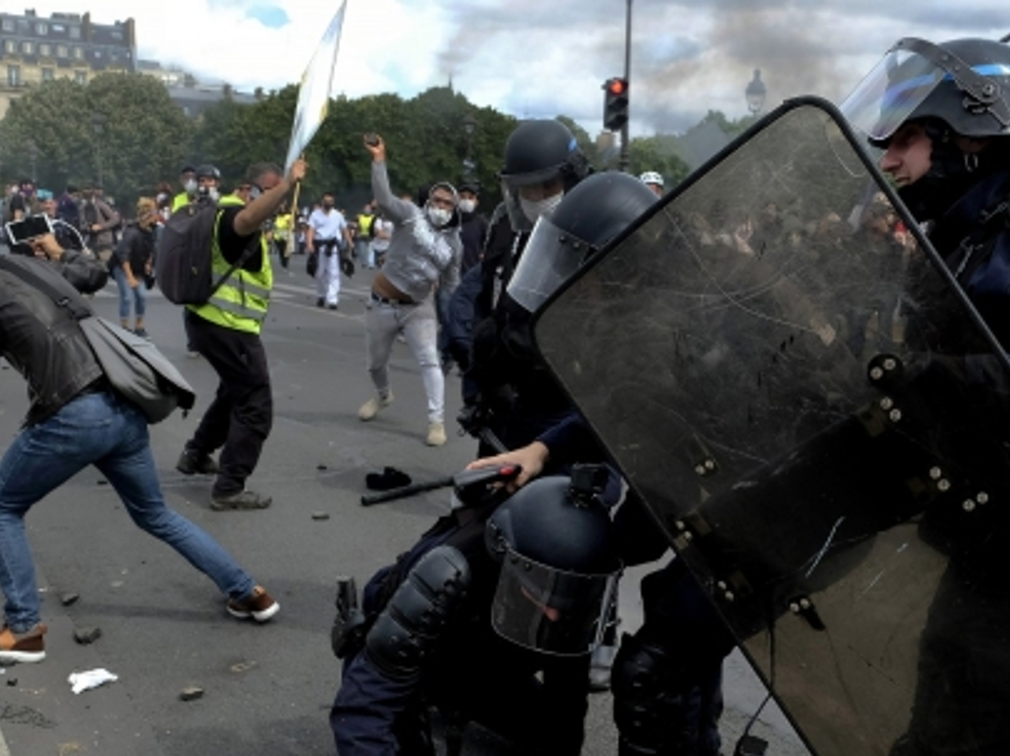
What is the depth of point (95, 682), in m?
4.223
